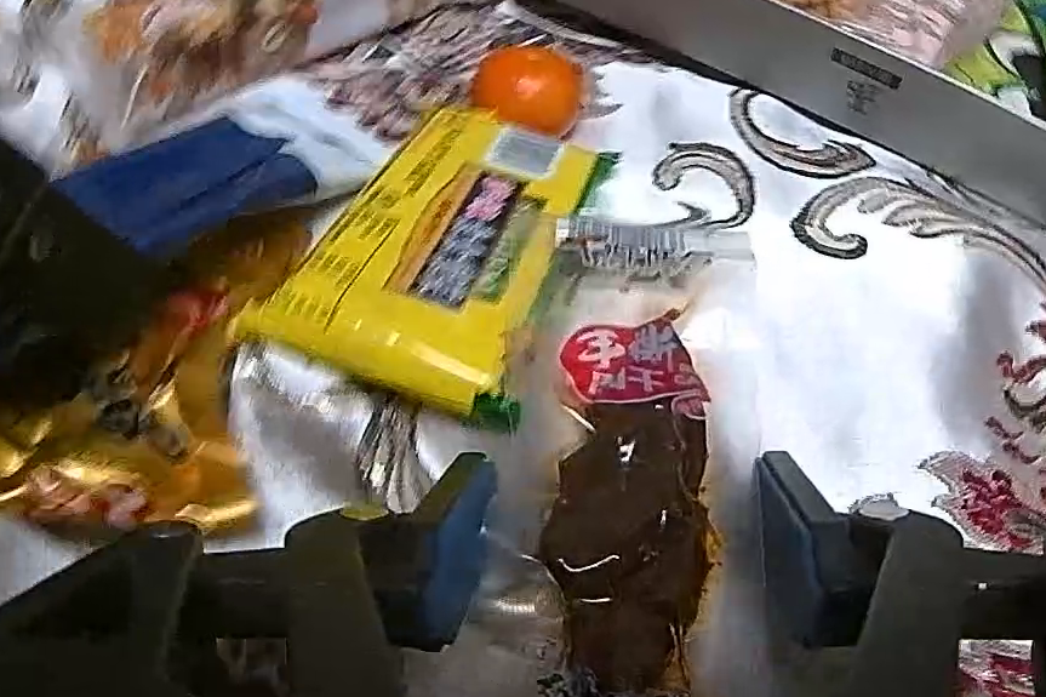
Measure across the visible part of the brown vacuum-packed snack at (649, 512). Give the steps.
Physical span: about 2.6 cm
Edges: (546, 518), (709, 510)
Apparent span = sqrt((709 - 546)^2 + (518 - 510)^2) = 163 px
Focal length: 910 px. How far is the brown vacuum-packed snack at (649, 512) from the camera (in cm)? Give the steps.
Distance = focal length * physical span / apparent span = 910 * 2.6 / 163 = 14.5 cm
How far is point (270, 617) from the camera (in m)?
0.081
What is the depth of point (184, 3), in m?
0.246
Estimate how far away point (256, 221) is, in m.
0.199
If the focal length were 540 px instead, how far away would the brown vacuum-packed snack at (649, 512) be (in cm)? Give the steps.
Distance = focal length * physical span / apparent span = 540 * 2.6 / 163 = 8.6 cm
